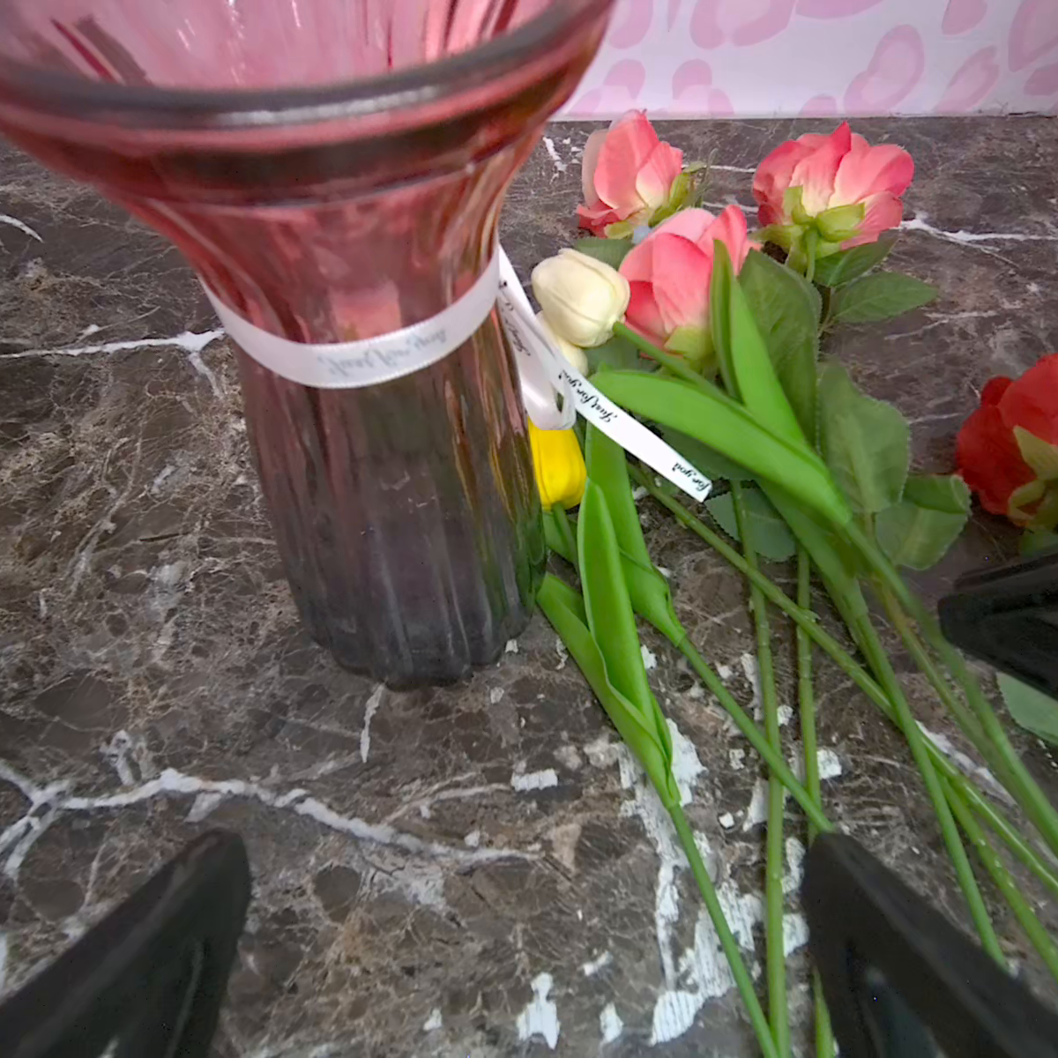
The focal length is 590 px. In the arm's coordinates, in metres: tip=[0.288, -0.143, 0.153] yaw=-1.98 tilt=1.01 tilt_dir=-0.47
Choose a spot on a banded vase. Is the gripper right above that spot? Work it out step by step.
Banded vase: at (392, 511)
Where the gripper would land: (485, 888)
Offset right in the picture ≈ -0.031 m
Offset up in the picture ≈ 0.075 m
Picture right, in the arm's axes = (cos(yaw), sin(yaw)) = (cos(-1.98), sin(-1.98)) = (-0.398, -0.917)
Picture up, in the arm's axes = (-sin(yaw), cos(yaw)) = (0.917, -0.398)
Move = offset right × picture right + offset up × picture up = -0.031 × (-0.398, -0.917) + 0.075 × (0.917, -0.398) = (0.081, -0.001) m
Target = tip + move = (0.288, -0.143) + (0.081, -0.001) = (0.369, -0.144) m
Distance to move = √(0.081² + (-0.001)²) = 0.081 m
Lined up (within 0.02 m)? 0.081 ≥ 0.02, so no
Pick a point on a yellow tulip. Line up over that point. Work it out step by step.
Yellow tulip: at (555, 464)
Where the gripper would land: (485, 888)
Offset right in the picture ≈ 0.024 m
Offset up in the picture ≈ 0.151 m
Picture right, in the arm's axes = (cos(yaw), sin(yaw)) = (cos(-1.98), sin(-1.98)) = (-0.398, -0.917)
Picture up, in the arm's axes = (-sin(yaw), cos(yaw)) = (0.917, -0.398)
Move = offset right × picture right + offset up × picture up = 0.024 × (-0.398, -0.917) + 0.151 × (0.917, -0.398) = (0.129, -0.082) m
Target = tip + move = (0.288, -0.143) + (0.129, -0.082) = (0.417, -0.225) m
Distance to move = √(0.129² + (-0.082)²) = 0.153 m
Lined up before moving (within 0.02 m)? 0.153 ≥ 0.02, so no
